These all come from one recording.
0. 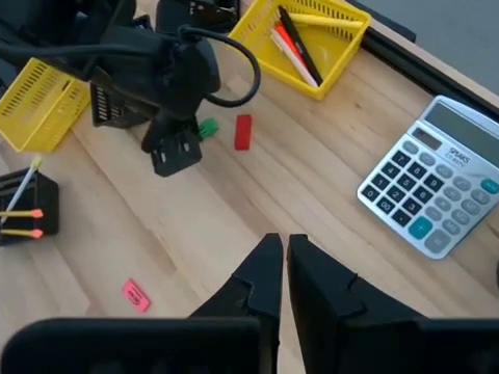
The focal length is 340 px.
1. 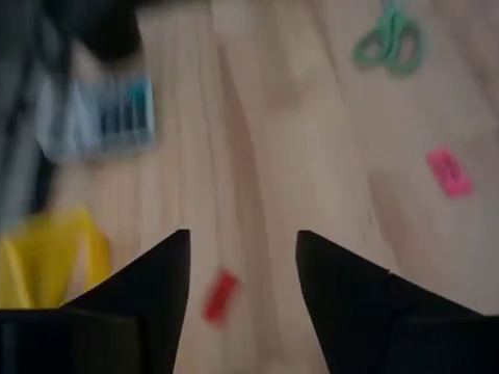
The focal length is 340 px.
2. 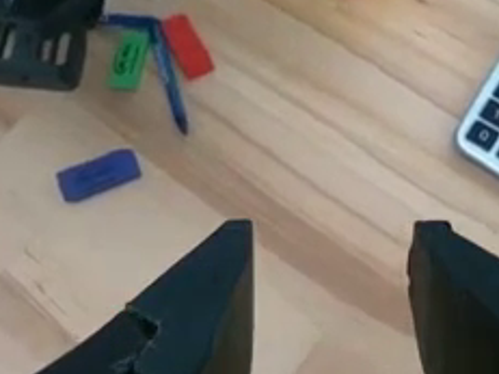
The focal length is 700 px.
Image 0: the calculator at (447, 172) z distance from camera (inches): 14
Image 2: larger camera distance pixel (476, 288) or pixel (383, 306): pixel (383, 306)
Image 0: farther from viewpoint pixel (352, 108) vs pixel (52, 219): pixel (52, 219)
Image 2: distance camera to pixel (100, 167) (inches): 18
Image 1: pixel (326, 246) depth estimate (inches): 4
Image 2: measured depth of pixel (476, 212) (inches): 17
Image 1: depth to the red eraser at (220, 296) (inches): 13
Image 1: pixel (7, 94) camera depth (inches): 73
